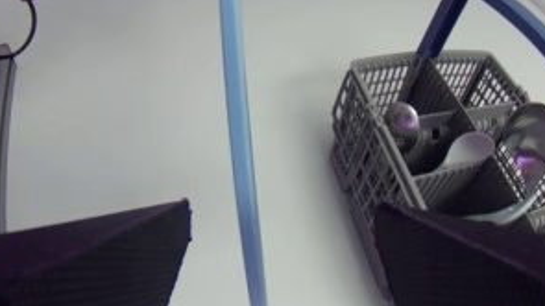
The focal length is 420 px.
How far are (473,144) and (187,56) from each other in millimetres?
341

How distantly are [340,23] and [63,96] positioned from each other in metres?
0.372

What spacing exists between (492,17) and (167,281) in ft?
2.269

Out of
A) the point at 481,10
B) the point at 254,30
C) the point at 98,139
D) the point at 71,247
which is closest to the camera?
the point at 71,247

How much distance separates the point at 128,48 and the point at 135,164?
0.582ft

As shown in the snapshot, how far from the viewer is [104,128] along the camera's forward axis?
0.409 m

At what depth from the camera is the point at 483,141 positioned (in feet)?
0.878

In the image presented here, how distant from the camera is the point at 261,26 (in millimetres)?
530

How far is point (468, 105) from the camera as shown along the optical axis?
1.218 feet

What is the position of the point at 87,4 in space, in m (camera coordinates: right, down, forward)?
(-0.270, -0.208, 0.539)

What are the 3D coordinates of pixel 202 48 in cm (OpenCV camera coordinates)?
(-8.6, -12.6, 49.5)

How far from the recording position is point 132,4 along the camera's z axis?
544 millimetres

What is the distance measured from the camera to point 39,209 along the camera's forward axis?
1.132ft

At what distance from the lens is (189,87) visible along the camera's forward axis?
45.3 centimetres

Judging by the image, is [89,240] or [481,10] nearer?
[89,240]

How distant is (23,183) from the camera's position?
35.9 centimetres

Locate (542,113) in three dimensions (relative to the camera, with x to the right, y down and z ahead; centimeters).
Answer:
(14.7, -1.8, 19.5)

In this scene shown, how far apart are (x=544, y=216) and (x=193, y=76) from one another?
37.9 centimetres

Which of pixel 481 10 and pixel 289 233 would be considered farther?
pixel 481 10

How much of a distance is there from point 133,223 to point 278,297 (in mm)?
260

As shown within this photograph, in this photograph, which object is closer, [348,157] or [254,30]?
[348,157]

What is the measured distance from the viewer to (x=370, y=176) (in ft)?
1.008

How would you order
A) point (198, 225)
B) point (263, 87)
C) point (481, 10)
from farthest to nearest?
1. point (481, 10)
2. point (263, 87)
3. point (198, 225)
